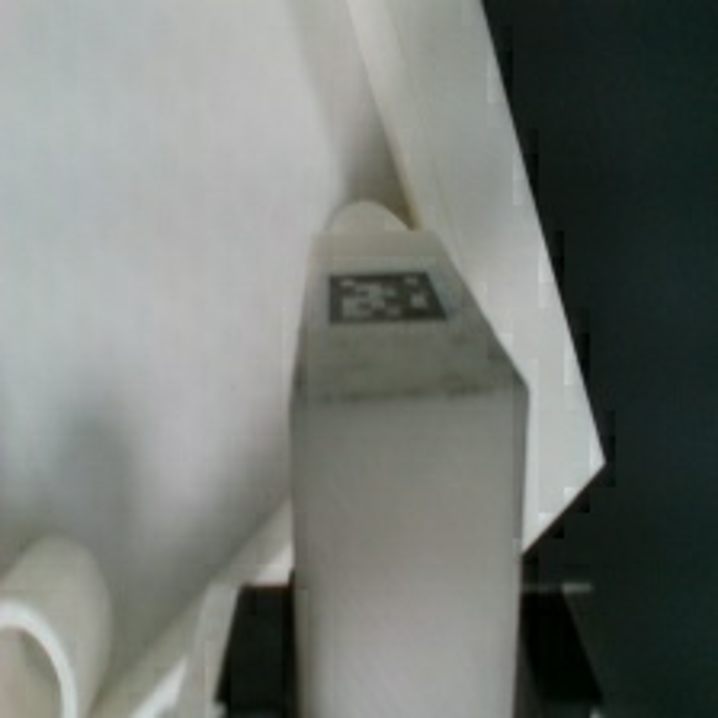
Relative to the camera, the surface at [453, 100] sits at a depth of 0.13 meters.
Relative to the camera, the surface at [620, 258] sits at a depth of 0.16 meters.
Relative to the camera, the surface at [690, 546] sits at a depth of 0.18 meters.
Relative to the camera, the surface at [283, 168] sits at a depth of 0.15 meters.
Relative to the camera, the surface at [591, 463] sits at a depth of 0.14 meters.
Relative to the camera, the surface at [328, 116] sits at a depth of 0.15 meters.
